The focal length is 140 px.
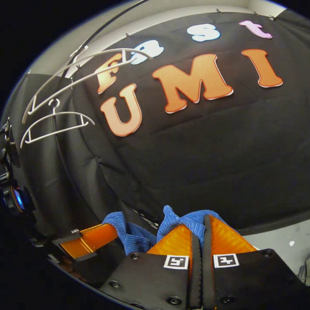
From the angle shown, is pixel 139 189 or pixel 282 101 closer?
pixel 282 101

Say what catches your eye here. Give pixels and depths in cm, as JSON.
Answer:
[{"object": "blue garment", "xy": [180, 222], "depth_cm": 11.9}]

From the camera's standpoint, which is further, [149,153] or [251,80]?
[149,153]

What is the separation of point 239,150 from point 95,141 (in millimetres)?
867

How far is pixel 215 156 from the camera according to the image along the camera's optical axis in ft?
2.246

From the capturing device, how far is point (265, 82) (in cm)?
44.9

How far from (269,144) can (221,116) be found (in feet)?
1.043

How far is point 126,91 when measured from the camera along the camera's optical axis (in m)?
0.769

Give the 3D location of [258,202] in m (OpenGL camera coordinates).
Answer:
(0.655, -0.362, -0.662)

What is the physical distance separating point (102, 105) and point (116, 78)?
21.8 cm

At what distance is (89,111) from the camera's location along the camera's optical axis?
31.92 inches

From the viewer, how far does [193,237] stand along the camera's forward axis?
90 mm

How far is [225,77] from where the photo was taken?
0.538 m

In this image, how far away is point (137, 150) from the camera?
861 millimetres

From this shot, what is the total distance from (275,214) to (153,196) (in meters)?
0.936

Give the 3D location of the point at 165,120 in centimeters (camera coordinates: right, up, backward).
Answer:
(5.0, 21.4, -72.6)

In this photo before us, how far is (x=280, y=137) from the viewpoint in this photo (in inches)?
19.46
